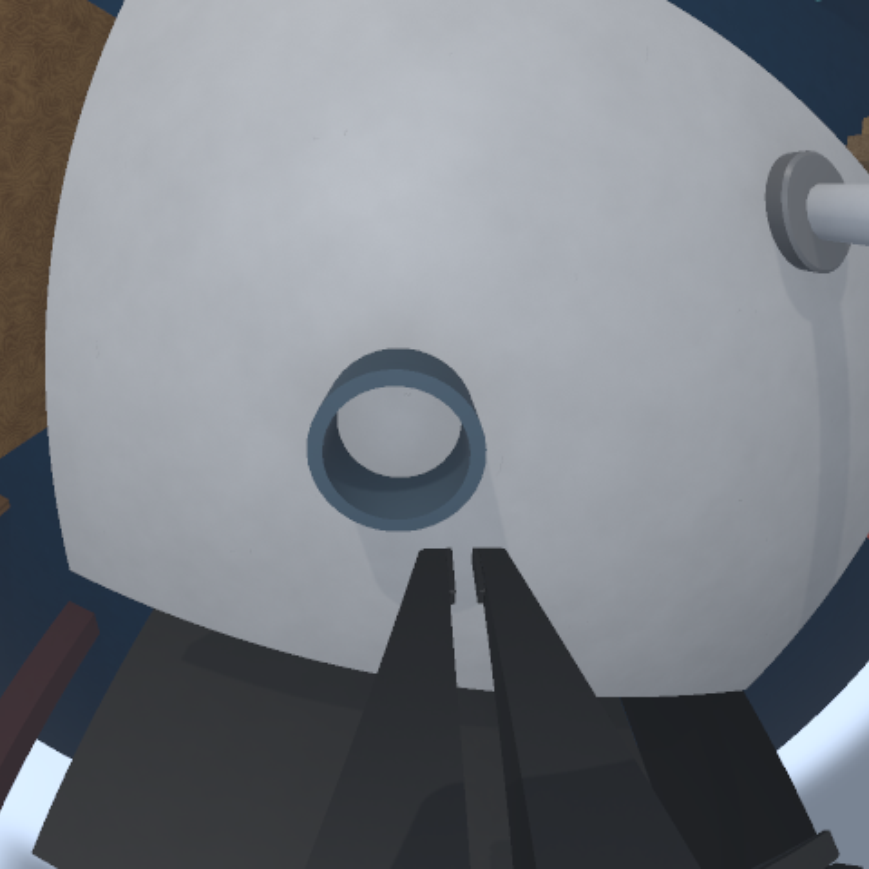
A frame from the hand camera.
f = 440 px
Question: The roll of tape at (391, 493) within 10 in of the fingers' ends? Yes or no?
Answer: yes

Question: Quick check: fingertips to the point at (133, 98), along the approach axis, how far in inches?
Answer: 6.5 in

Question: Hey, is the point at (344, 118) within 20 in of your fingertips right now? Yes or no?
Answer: yes

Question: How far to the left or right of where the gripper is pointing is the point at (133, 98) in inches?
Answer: left by 7.5 in

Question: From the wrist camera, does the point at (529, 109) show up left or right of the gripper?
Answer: right

